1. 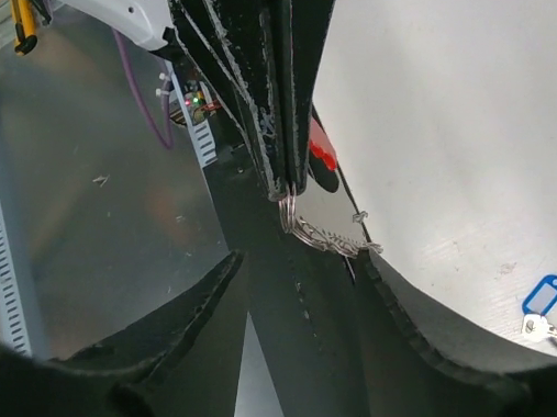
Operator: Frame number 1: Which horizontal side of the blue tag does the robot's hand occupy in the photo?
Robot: left
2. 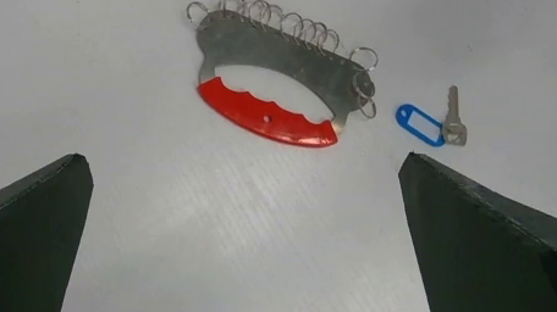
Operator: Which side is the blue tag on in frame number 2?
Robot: right
